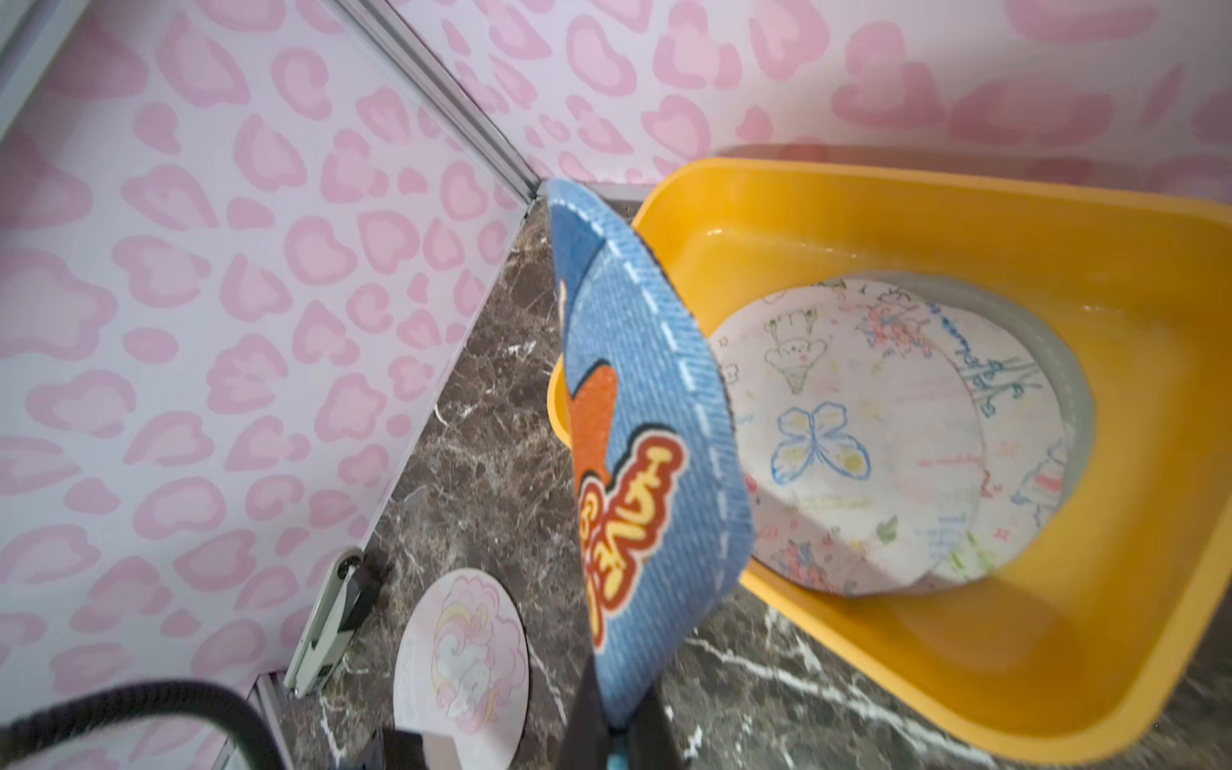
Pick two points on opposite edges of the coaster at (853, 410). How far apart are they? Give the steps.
True size ~ 19.6 cm
Edge pixels: (824, 286), (887, 590)
Size in pixels = sqrt((887 - 824)**2 + (590 - 286)**2) = 310 px
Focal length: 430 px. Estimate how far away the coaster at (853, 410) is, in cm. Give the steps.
Distance = focal length * true size / size in pixels = 430 * 19.6 / 310 = 27.2 cm
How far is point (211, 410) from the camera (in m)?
0.46
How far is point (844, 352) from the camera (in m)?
0.30
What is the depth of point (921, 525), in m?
0.25
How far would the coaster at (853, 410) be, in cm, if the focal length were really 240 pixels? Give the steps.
Distance = focal length * true size / size in pixels = 240 * 19.6 / 310 = 15.2 cm
